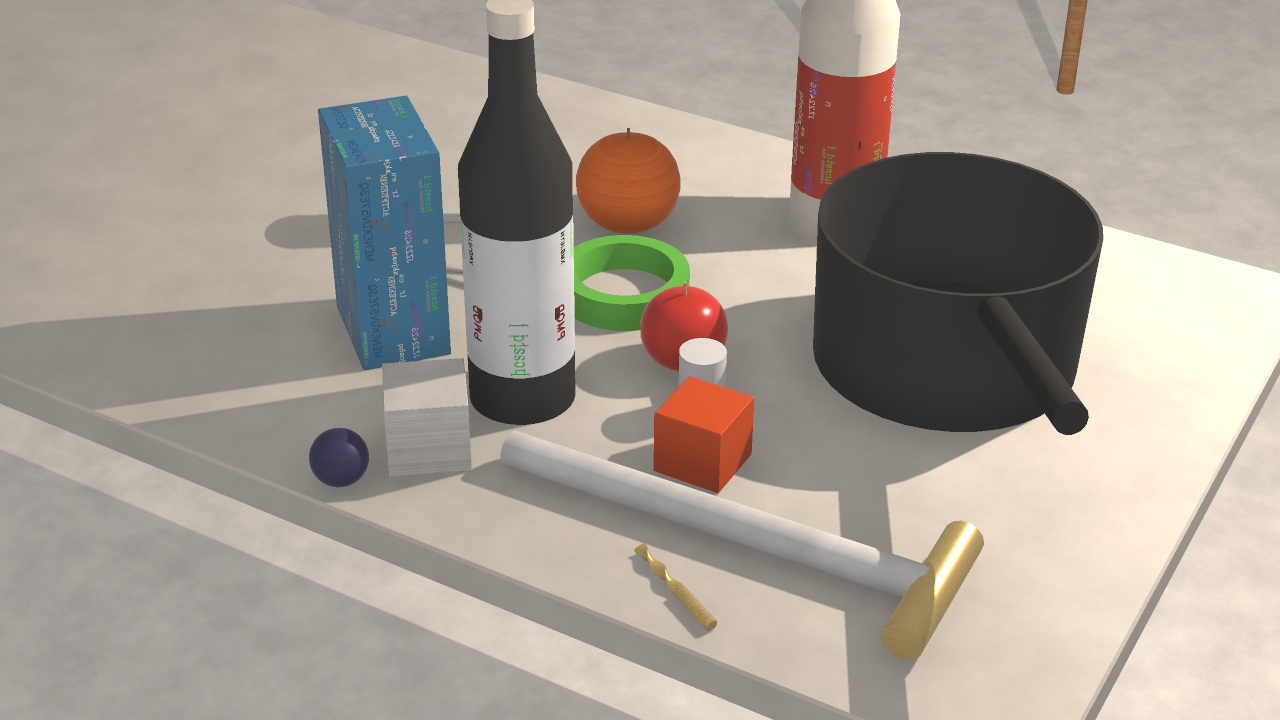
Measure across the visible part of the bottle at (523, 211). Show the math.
Actual span: about 7.4 cm
Opposite edges: (460, 213), (572, 211)
Span in pixels = sqrt((572 - 460)^2 + (213 - 211)^2) = 112 px
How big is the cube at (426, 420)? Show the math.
Actual span: about 7.6 cm
Opposite edges: (423, 361), (430, 473)
Span in pixels = sqrt((430 - 423)^2 + (473 - 361)^2) = 112 px
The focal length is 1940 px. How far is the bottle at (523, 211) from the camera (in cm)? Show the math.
Depth = focal length * actual span / span in pixels = 1940 * 7.4 / 112 = 128.2 cm
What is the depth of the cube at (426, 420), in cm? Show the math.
Depth = focal length * actual span / span in pixels = 1940 * 7.6 / 112 = 131.6 cm
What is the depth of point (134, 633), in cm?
206.5
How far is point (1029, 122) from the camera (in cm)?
304.0
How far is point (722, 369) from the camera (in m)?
1.346
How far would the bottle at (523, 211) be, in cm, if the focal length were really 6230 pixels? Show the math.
Depth = focal length * actual span / span in pixels = 6230 * 7.4 / 112 = 411.6 cm
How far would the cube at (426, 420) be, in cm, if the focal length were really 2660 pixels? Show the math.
Depth = focal length * actual span / span in pixels = 2660 * 7.6 / 112 = 180.5 cm
